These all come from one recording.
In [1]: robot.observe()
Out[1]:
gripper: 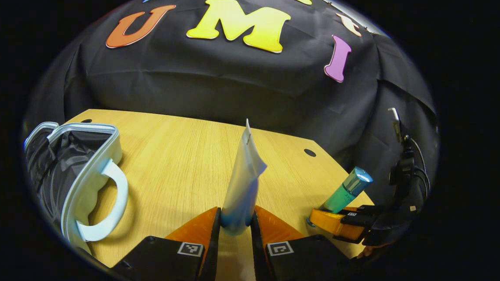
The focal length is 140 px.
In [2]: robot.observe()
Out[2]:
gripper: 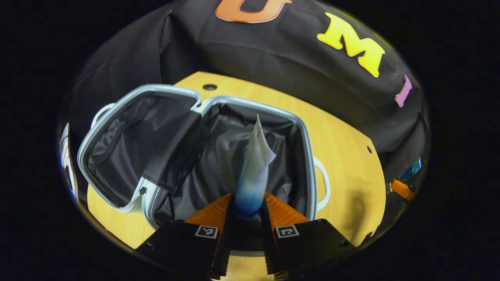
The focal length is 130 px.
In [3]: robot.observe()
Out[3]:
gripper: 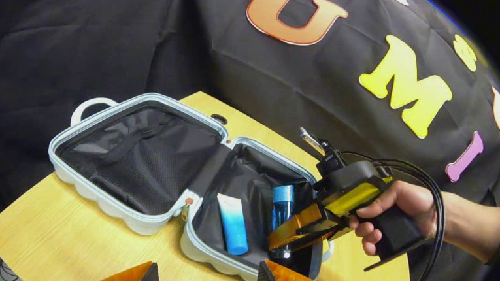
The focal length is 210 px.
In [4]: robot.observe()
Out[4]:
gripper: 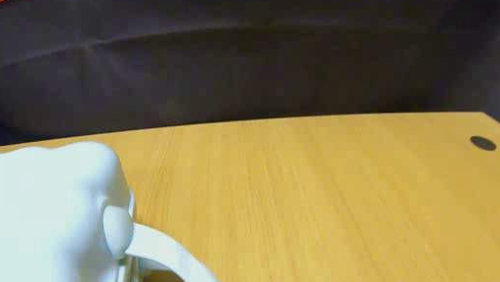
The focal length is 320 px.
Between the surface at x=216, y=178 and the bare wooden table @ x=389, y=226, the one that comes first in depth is the bare wooden table @ x=389, y=226.
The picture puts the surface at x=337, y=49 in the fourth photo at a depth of 51.7 cm.
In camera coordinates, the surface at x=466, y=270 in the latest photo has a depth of 20.9 cm.
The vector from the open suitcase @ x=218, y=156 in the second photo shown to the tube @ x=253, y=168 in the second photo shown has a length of 13.6 cm.
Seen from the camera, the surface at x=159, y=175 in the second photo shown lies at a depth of 11.3 cm.
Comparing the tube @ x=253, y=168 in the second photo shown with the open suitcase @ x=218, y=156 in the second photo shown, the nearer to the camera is the tube.
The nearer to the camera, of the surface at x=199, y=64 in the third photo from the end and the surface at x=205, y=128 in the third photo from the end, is the surface at x=205, y=128 in the third photo from the end.
